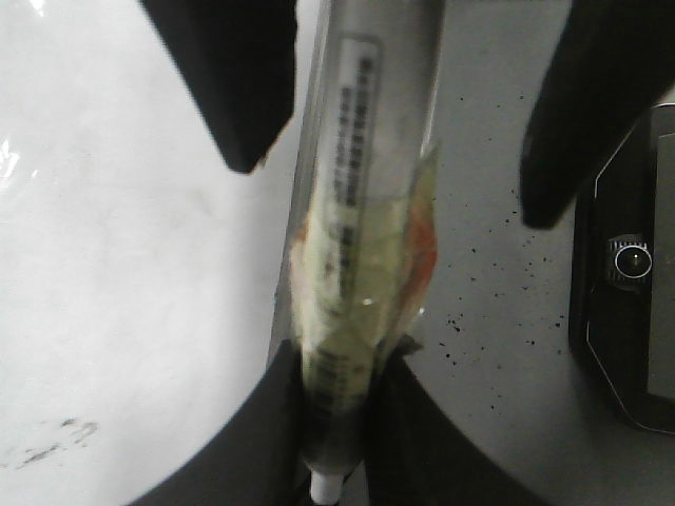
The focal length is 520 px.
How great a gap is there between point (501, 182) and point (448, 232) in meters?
0.14

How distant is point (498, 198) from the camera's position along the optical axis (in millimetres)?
1041

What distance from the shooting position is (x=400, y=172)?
0.07m

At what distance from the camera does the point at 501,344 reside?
1.00 m

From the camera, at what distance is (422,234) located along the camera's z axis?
0.09m

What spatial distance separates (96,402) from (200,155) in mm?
101

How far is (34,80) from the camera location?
17.6 centimetres

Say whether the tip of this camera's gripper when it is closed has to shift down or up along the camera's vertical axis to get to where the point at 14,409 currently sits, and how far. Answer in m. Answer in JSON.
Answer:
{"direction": "down", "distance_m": 0.027}

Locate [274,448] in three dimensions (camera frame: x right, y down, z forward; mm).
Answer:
(-9, 30, 73)

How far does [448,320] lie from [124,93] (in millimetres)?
924

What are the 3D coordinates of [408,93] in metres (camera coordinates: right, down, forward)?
(0.009, -0.018, 0.068)

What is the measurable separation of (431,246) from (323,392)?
34mm

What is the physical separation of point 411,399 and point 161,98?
0.16m

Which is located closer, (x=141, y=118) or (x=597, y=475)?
(x=141, y=118)

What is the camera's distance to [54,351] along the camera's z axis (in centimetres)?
18.4

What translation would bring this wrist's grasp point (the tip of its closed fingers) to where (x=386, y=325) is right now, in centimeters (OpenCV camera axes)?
(0.9, -1.7, -2.6)

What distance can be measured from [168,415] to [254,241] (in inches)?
3.05

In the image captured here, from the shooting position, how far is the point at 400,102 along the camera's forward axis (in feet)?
0.22

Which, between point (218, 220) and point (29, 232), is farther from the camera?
point (218, 220)

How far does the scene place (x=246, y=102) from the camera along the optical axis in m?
0.08

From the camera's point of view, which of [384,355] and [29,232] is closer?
[384,355]

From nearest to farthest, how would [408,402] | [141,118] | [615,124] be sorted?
[615,124] < [408,402] < [141,118]

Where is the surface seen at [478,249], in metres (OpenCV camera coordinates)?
(0.280, 0.035, 1.039)

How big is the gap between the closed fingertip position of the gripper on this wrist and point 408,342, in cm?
1.9

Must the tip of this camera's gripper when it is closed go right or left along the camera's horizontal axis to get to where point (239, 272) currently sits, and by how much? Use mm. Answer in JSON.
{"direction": "left", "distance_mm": 42}

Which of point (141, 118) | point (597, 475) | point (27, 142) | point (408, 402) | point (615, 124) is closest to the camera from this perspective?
point (615, 124)

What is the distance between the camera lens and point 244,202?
222mm
